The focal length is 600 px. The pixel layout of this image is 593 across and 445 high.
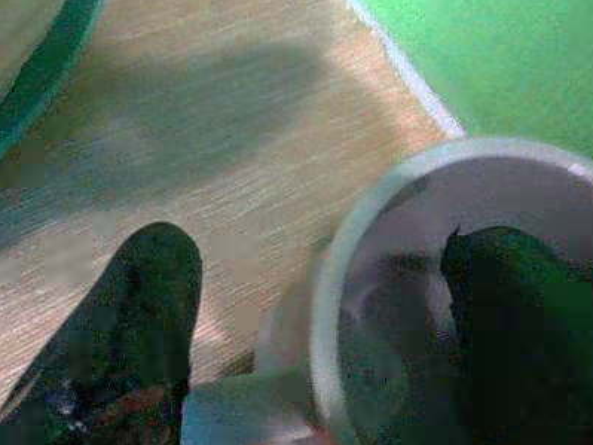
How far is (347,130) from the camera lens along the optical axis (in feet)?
0.65

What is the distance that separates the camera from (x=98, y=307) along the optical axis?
7.3 cm

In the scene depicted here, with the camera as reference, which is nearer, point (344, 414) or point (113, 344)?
point (113, 344)

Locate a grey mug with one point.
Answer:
[402,368]

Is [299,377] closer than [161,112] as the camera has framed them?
Yes

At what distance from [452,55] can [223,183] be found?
3.23 inches

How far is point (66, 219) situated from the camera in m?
0.17

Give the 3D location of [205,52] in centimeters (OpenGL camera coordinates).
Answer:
(-3.0, 5.6, -19.5)

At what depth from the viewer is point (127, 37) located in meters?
0.19

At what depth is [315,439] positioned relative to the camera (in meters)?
0.10

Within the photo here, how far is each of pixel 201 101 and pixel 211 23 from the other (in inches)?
1.18

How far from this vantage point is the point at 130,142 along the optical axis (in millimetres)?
180

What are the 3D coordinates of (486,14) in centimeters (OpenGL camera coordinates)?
(5.4, 5.9, -17.1)

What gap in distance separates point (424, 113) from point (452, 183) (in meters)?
0.09

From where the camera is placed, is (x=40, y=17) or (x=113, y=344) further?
(x=40, y=17)

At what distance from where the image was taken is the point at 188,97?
0.19m

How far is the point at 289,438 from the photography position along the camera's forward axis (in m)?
0.11
